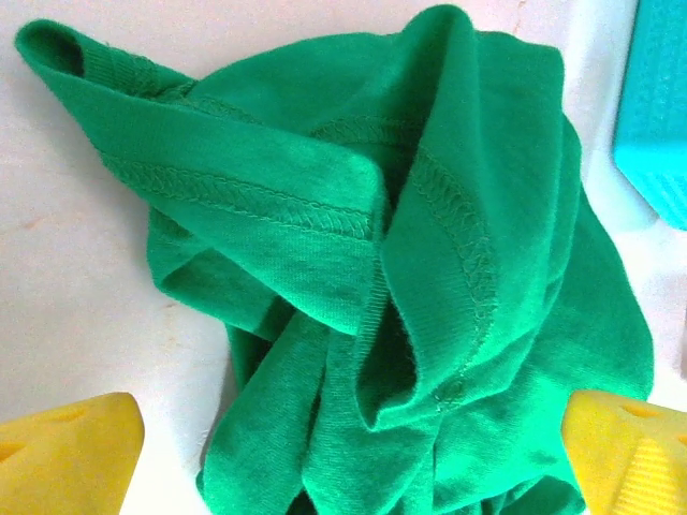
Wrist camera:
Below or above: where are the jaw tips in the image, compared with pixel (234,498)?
In the image, the jaw tips are above pixel (234,498).
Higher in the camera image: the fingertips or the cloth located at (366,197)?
In the camera image, the cloth located at (366,197) appears higher than the fingertips.
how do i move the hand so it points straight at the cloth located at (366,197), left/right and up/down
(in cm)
About 0.3 cm to the right and 4.3 cm up.
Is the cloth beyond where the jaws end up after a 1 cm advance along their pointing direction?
yes
